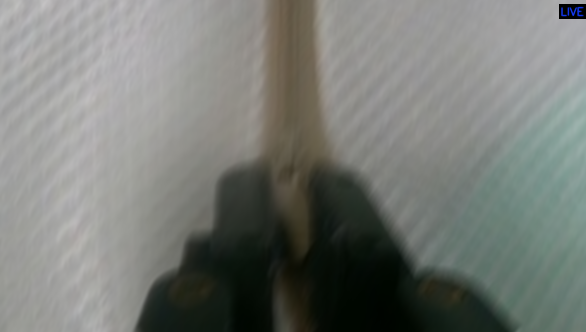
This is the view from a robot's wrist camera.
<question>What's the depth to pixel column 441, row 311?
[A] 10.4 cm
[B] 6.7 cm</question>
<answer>[B] 6.7 cm</answer>
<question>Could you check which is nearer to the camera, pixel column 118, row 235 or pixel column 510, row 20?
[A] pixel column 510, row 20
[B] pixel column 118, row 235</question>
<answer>[B] pixel column 118, row 235</answer>
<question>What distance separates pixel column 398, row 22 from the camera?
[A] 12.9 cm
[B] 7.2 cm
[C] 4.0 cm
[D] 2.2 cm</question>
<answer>[A] 12.9 cm</answer>
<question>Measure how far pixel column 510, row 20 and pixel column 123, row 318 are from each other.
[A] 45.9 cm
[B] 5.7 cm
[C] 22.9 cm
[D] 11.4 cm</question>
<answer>[D] 11.4 cm</answer>
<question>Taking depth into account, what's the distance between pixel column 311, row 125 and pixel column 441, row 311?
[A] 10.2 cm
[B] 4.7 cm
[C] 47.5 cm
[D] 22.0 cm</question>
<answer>[B] 4.7 cm</answer>
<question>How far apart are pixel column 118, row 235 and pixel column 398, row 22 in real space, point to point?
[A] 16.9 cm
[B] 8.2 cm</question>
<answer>[B] 8.2 cm</answer>
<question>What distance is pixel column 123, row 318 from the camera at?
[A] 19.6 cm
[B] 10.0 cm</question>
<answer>[B] 10.0 cm</answer>
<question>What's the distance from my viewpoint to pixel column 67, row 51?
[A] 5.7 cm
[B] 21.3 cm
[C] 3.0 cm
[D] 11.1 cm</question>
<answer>[D] 11.1 cm</answer>
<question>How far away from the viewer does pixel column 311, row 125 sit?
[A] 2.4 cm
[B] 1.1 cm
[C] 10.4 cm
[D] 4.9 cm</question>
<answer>[C] 10.4 cm</answer>
